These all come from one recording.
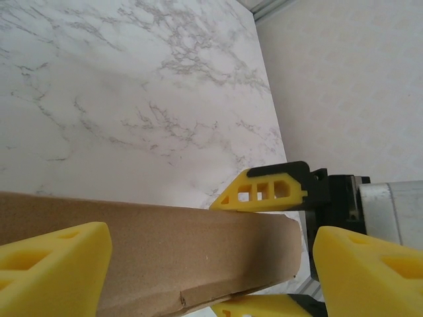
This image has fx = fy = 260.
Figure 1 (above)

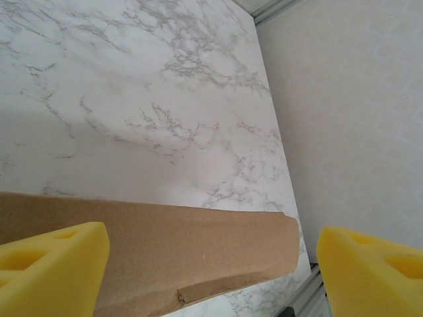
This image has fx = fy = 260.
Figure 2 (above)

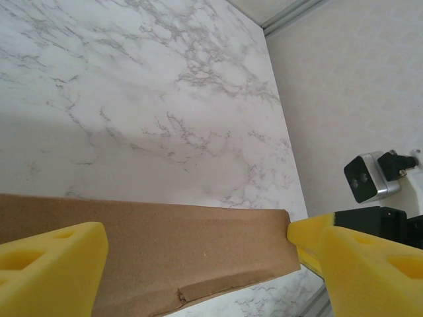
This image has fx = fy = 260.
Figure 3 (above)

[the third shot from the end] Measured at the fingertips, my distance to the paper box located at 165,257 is 4.2 cm.
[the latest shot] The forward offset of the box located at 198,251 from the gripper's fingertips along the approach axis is 3.0 cm.
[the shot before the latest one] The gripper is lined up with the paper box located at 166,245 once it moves 2.3 cm to the left and 2.8 cm down.
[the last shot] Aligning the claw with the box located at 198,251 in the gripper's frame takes 0.8 cm to the left and 4.3 cm down.
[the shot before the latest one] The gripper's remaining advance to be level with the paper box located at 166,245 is 2.1 cm.
